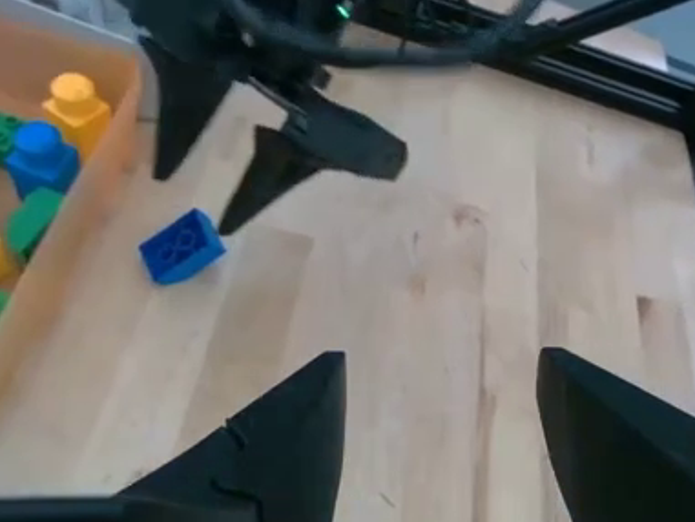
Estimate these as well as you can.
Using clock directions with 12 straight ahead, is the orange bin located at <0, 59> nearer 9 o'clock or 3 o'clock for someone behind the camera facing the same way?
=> 9 o'clock
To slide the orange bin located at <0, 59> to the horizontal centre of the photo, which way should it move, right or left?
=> right
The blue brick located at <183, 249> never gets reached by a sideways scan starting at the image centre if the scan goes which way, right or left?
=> right
